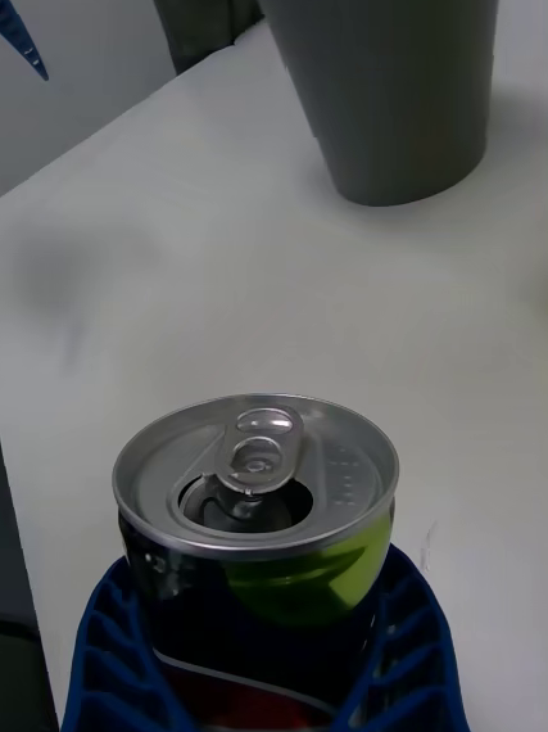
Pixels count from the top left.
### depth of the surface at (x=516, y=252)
around 0.409 meters

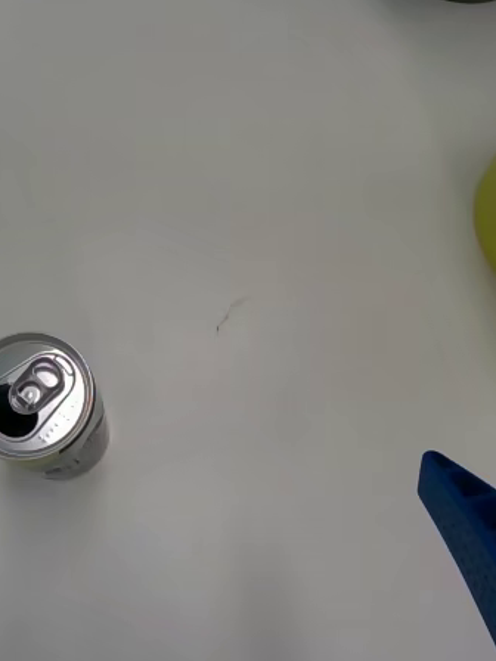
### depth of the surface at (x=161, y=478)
around 0.319 meters

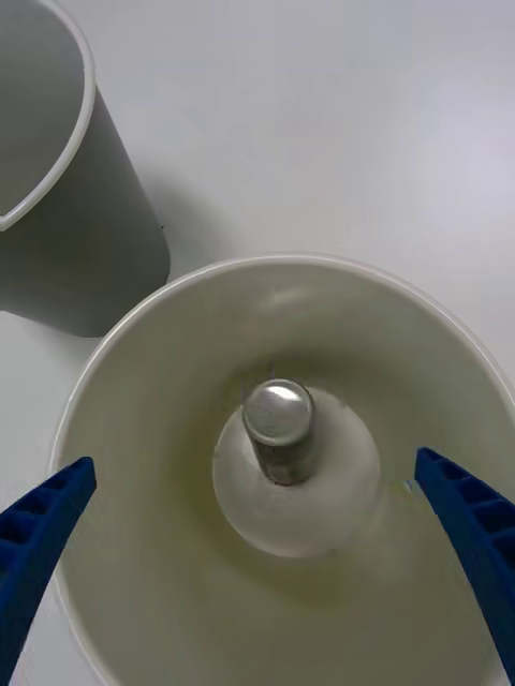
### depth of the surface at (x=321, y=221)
around 0.446 meters

